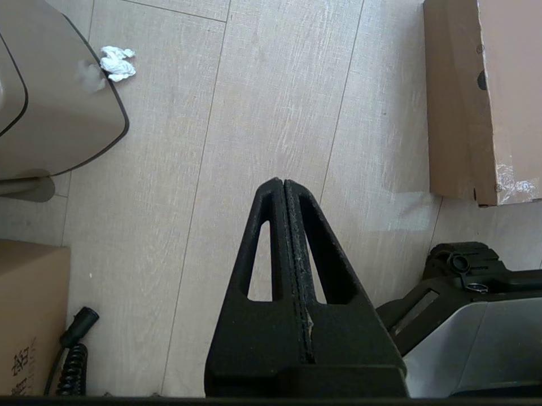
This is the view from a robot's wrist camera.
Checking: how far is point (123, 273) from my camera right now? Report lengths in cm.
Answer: About 61.8 centimetres.
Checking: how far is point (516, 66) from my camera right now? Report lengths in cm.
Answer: About 48.1 centimetres.
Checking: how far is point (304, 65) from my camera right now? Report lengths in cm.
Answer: About 60.2 centimetres.
